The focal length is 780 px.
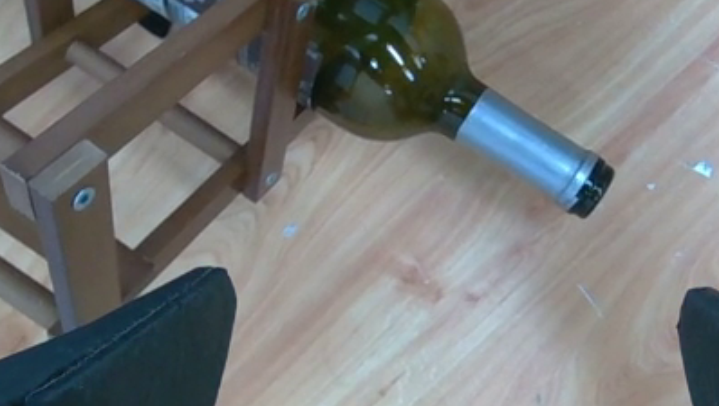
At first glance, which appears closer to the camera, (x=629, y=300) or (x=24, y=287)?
(x=24, y=287)

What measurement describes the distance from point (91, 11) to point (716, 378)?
34.6 cm

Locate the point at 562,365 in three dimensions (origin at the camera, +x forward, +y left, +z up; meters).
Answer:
(0.425, -0.114, -0.091)

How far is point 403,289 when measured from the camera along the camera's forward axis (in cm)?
44.4

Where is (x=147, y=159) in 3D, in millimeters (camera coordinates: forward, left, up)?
(476, 123, 25)

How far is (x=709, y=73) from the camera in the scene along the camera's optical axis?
0.395 metres

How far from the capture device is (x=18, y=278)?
0.306 meters

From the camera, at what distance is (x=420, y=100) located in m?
0.336

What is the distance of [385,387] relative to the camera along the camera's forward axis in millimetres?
450

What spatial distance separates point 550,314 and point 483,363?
0.047m

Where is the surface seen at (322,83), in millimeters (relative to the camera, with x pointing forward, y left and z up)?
(341, 15, 51)

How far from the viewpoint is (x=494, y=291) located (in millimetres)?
431

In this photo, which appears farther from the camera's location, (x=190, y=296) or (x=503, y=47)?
(x=503, y=47)

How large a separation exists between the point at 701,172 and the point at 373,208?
0.596 ft

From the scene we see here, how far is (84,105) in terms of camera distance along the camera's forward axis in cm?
22.7

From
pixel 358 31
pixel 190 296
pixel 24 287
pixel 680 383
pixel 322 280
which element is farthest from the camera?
pixel 322 280

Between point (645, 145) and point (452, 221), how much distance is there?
0.373ft

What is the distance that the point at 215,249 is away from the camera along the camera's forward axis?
47.0 centimetres

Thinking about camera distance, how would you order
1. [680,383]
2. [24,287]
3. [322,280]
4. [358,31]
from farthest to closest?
[322,280], [680,383], [358,31], [24,287]

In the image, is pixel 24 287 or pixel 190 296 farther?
pixel 24 287

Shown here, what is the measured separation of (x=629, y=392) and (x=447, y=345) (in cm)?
10.5

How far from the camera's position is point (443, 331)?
440 mm

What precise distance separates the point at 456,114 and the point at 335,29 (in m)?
0.063
